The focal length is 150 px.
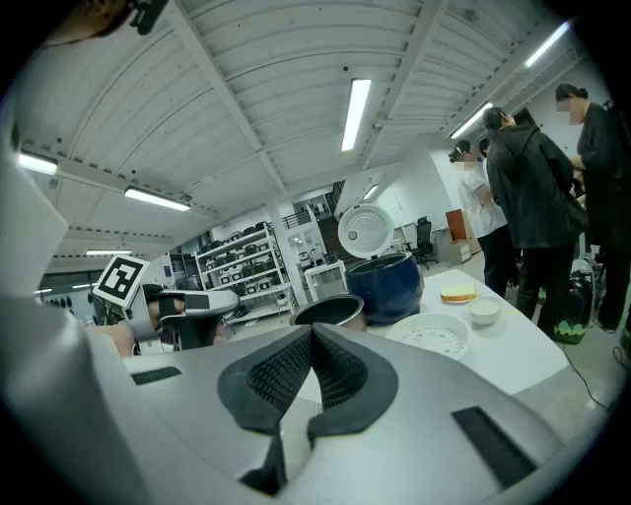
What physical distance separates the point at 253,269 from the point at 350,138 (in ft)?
9.949

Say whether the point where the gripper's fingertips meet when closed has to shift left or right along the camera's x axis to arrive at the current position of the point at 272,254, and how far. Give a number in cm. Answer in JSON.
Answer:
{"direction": "left", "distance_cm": 81.4}

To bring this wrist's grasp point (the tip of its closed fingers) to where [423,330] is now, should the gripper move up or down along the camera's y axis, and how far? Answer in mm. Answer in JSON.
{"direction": "down", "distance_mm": 180}

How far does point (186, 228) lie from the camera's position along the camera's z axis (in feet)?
11.517

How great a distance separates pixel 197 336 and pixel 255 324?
3.226 meters

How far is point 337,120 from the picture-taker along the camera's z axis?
1.849 metres

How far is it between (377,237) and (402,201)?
409.4 cm

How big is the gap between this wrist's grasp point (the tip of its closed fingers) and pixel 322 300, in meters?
0.450

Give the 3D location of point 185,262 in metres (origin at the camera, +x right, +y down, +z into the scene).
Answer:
(-4.557, 0.466, 4.417)

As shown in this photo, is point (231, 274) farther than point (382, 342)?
Yes

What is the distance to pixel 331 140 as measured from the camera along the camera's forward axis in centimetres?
230.5

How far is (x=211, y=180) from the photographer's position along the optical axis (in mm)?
1956

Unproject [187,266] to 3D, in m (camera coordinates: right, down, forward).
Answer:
(-4.464, 0.605, 4.419)

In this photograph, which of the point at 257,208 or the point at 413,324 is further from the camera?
the point at 257,208

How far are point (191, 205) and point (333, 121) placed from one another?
3.209 metres

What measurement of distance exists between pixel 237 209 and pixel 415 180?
4587 mm

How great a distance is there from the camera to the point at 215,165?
197.0 centimetres

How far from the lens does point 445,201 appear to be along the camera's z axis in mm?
2451

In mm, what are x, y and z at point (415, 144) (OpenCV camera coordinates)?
(2338, -2394, 2563)

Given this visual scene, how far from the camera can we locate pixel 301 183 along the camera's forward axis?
3.452 metres

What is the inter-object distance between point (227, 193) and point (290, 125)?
202.8cm

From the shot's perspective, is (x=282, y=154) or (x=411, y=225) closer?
(x=282, y=154)

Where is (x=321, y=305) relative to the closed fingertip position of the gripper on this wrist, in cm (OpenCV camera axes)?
(4.1, 15.0, 42.0)

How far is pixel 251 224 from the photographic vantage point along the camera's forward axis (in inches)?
155.37

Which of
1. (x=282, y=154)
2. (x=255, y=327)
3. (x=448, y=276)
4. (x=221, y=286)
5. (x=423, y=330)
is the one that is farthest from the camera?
(x=221, y=286)

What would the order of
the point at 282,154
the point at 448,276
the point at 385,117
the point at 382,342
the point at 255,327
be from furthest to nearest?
the point at 255,327 → the point at 282,154 → the point at 385,117 → the point at 448,276 → the point at 382,342

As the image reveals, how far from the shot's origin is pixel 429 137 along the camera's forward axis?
232.1cm
